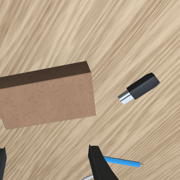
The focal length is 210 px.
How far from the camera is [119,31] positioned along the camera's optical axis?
24.8cm

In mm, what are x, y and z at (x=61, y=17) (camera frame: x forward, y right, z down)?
(228, -32, -80)

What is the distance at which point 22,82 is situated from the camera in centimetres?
22.7

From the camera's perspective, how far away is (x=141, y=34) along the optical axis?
0.836 ft

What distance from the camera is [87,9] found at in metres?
0.23

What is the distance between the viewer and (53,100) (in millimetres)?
237

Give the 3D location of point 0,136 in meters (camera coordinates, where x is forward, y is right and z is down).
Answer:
(0.294, -0.134, 0.071)

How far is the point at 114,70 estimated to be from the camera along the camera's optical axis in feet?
0.89

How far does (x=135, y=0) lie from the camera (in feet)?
0.77

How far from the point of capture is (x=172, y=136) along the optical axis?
34.4 centimetres

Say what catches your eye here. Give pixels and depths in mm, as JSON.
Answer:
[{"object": "pencil", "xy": [123, 162], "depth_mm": 347}, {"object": "box", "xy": [45, 96], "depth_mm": 233}, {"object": "plug", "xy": [139, 88], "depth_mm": 275}]
